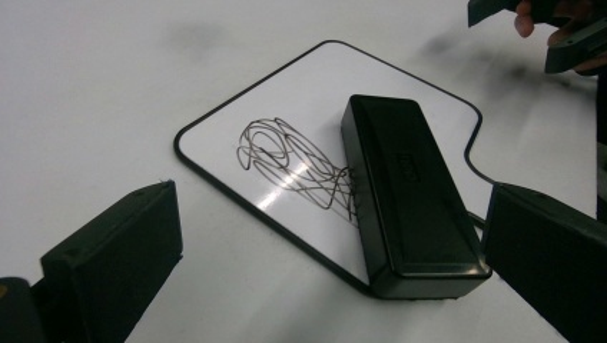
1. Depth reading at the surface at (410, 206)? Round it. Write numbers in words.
fifteen centimetres
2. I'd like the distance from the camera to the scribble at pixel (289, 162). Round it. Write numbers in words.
twenty centimetres
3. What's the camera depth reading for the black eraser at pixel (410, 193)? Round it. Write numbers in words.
sixteen centimetres
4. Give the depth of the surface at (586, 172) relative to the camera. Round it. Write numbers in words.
twenty-four centimetres
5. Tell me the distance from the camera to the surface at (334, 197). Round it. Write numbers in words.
nineteen centimetres
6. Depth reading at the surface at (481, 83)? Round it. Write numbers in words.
thirty-one centimetres
